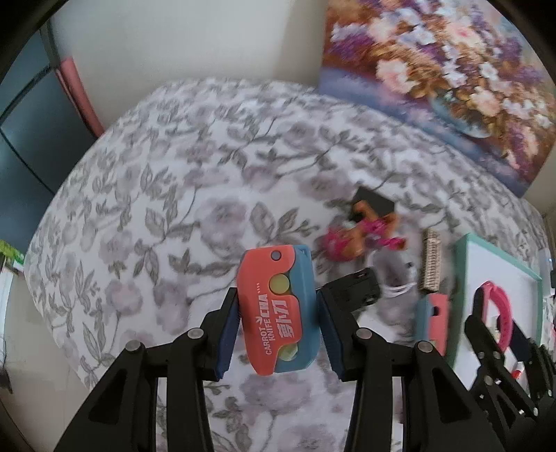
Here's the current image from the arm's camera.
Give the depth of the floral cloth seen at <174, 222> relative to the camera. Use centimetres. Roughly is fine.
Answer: 25 centimeters
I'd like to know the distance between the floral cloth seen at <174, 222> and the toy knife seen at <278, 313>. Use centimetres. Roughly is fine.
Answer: 21 centimeters
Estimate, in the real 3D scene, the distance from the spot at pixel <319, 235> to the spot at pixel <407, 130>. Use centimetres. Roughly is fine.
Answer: 31 centimeters
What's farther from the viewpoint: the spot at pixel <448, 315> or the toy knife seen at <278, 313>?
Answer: the spot at pixel <448, 315>
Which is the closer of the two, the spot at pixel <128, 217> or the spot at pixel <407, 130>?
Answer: the spot at pixel <128, 217>
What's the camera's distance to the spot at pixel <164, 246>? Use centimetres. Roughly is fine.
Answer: 24 centimeters
